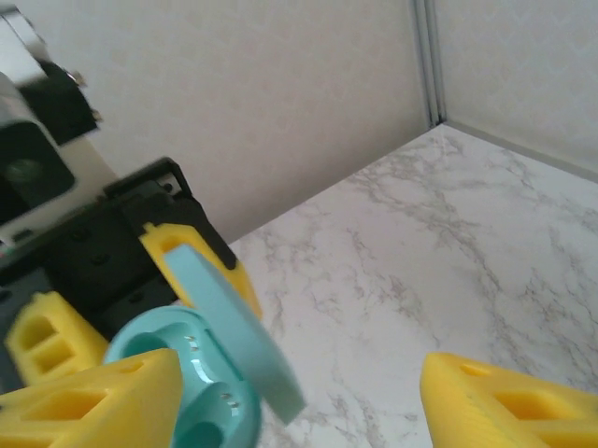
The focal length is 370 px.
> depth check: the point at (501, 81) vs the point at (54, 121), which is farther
point at (501, 81)
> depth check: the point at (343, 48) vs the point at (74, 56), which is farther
point at (343, 48)
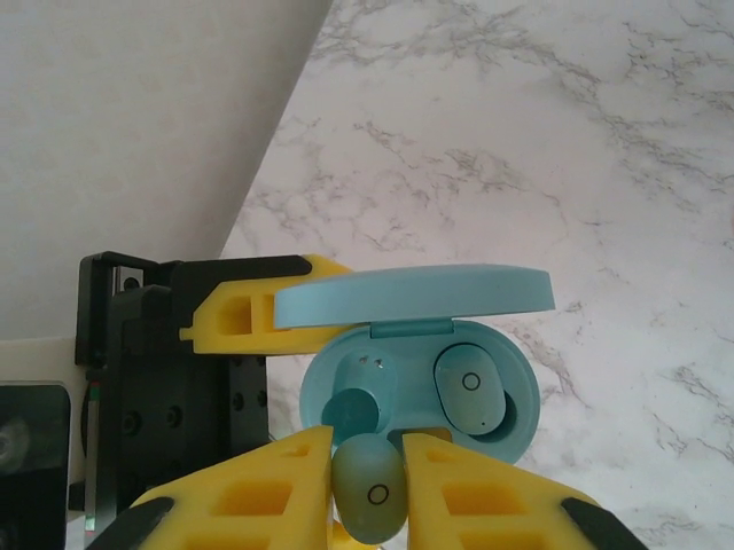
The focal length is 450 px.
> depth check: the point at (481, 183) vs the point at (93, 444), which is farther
point at (481, 183)
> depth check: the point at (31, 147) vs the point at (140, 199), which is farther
point at (140, 199)
